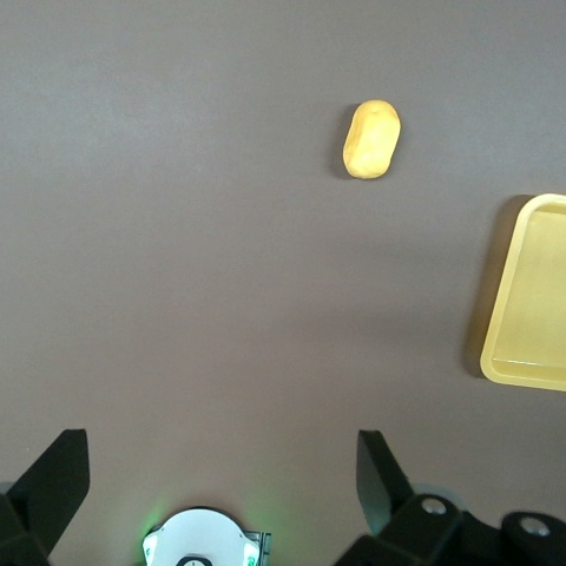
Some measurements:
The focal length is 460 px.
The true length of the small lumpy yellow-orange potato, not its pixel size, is 9 centimetres.
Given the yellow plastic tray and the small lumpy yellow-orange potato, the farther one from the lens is the yellow plastic tray.
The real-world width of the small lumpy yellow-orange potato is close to 6 centimetres.
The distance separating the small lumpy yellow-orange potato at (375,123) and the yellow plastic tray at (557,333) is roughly 40 centimetres.
